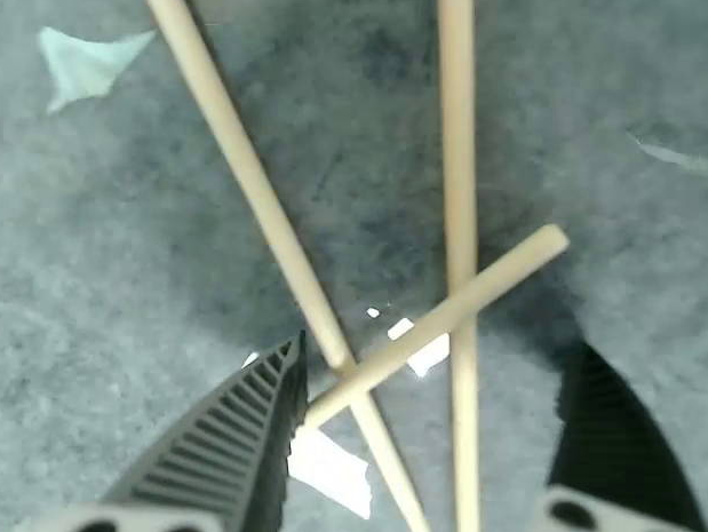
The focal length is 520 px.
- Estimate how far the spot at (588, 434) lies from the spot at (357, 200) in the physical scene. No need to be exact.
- 6 centimetres
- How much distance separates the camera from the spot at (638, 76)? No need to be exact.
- 10 centimetres
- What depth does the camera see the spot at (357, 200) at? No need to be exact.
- 11 centimetres
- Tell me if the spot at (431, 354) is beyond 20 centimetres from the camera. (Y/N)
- N
